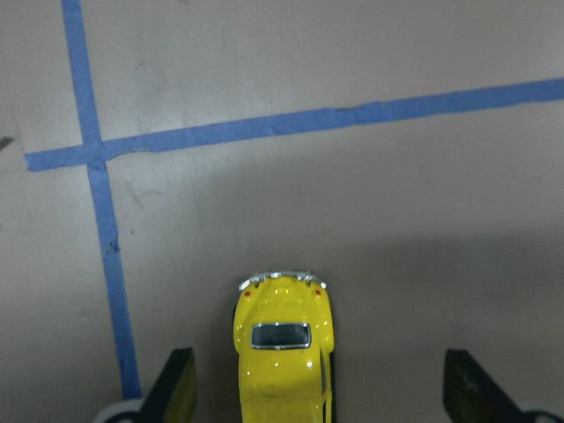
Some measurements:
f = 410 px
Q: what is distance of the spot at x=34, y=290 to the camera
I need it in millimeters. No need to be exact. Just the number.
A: 229
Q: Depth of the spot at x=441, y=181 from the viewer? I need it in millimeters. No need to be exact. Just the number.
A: 211
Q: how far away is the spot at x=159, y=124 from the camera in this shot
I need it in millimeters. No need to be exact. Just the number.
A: 219
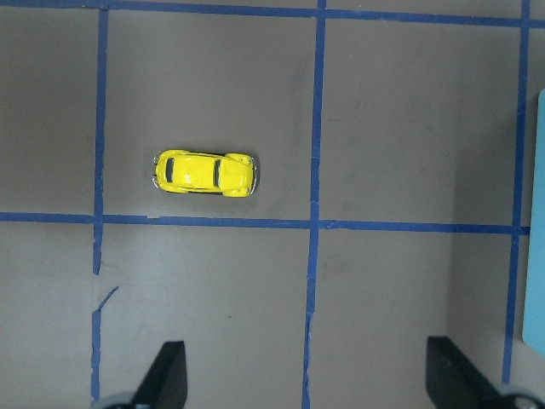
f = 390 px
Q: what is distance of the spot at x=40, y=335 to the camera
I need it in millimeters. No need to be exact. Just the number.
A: 454
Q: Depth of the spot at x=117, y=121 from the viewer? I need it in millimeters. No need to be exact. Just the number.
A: 445
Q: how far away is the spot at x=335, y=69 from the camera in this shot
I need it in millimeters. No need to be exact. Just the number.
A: 450
